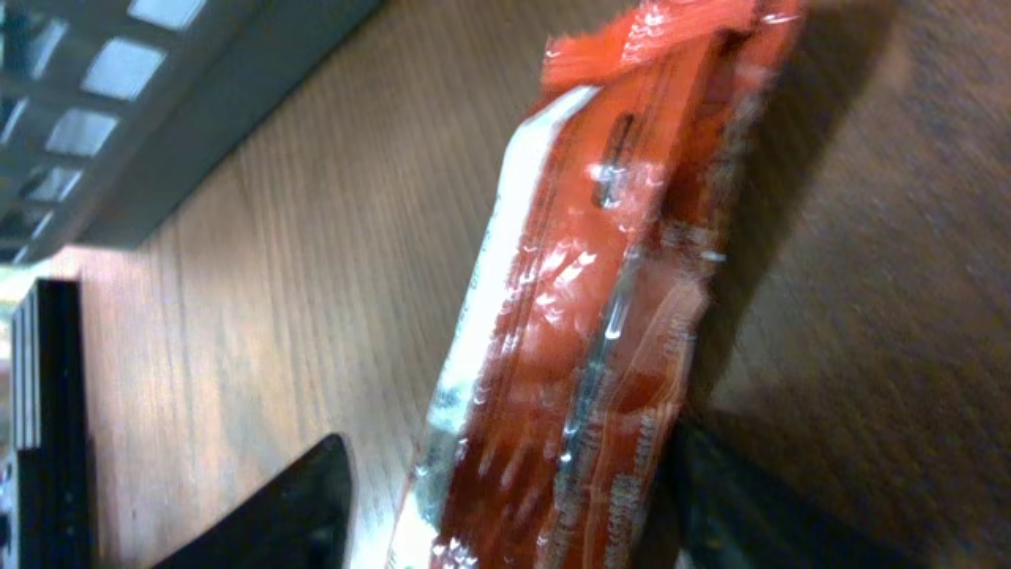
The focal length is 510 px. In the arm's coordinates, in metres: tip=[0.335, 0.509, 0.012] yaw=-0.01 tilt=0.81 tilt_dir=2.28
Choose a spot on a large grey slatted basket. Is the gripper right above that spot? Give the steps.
Large grey slatted basket: at (142, 79)
Going straight down, the gripper lands at: (499, 470)
Offset right in the image ≈ -0.122 m
Offset up in the image ≈ 0.107 m
Image right, in the arm's axes = (cos(yaw), sin(yaw)) = (cos(-0.01), sin(-0.01)) = (1.000, -0.010)
Image up, in the arm's axes = (-sin(yaw), cos(yaw)) = (0.010, 1.000)
Move = offset right × image right + offset up × image up = -0.122 × (1.000, -0.010) + 0.107 × (0.010, 1.000) = (-0.121, 0.108) m
Target = tip + move = (0.335, 0.509) + (-0.121, 0.108) = (0.214, 0.617) m
Distance to move = √((-0.121)² + 0.108²) = 0.162 m
Lined up (within 0.02 m)? 0.162 ≥ 0.02, so no
